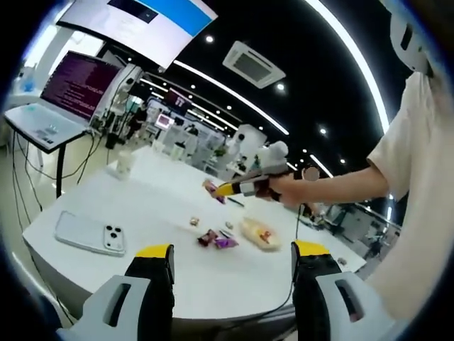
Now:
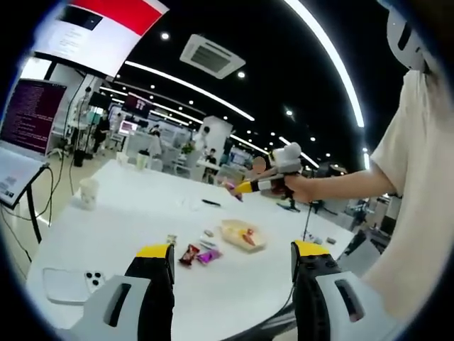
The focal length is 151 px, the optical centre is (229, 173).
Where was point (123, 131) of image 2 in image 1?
[159, 123]
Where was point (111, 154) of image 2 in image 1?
[144, 144]
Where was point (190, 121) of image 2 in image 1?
[226, 127]
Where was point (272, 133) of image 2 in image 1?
[304, 150]
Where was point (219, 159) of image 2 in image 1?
[249, 167]
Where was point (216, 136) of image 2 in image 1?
[250, 144]
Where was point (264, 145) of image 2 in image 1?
[295, 162]
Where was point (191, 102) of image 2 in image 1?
[229, 108]
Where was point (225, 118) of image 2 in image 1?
[260, 128]
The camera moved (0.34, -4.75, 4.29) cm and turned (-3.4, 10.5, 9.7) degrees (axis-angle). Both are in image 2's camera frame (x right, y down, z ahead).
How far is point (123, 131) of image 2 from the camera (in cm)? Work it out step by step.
In image 1: (159, 123)
Lens distortion: too large to triangulate
Estimated depth ≈ 222.2 cm
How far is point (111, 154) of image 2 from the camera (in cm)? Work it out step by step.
In image 1: (144, 144)
Lens distortion: too large to triangulate
Estimated depth ≈ 353.4 cm
